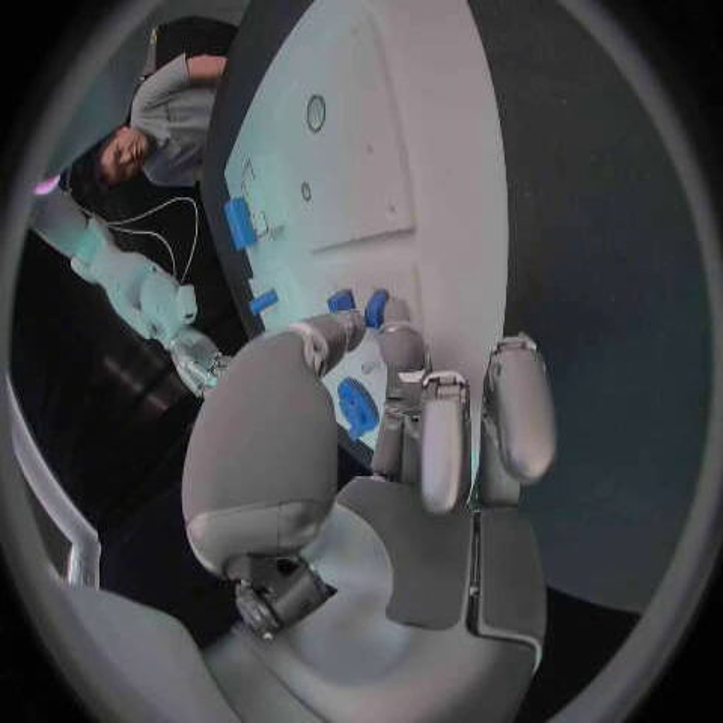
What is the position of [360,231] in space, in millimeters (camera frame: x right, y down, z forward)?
(-2, -70, 126)

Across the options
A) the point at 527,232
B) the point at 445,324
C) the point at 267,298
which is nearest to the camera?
the point at 527,232

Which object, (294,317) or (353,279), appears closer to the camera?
(353,279)

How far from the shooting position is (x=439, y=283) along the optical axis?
4.55 inches

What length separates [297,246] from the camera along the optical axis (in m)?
0.196

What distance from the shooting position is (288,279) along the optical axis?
23.7 cm

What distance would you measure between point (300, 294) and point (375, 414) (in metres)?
0.144

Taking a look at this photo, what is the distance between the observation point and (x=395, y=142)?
3.31 inches

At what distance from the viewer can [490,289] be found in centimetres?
9.5

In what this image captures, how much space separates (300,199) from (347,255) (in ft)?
0.198

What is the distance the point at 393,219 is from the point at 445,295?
0.158 ft

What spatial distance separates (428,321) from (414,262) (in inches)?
1.30

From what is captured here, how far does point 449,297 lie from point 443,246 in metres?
0.025

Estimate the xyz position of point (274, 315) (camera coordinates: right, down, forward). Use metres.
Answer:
(-0.142, -0.060, 0.307)

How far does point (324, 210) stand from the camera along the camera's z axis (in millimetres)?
138

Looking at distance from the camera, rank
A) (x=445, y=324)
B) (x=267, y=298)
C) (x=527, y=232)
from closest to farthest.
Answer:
(x=527, y=232) → (x=445, y=324) → (x=267, y=298)

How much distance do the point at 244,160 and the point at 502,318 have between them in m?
0.335

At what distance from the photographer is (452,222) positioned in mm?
93

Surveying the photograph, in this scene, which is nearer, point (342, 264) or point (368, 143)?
point (368, 143)

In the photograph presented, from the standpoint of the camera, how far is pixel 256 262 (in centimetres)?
29.3

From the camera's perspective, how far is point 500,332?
0.100 m

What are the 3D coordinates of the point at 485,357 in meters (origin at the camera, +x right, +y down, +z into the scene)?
(0.076, -0.002, 0.113)

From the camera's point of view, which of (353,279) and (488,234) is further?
(353,279)
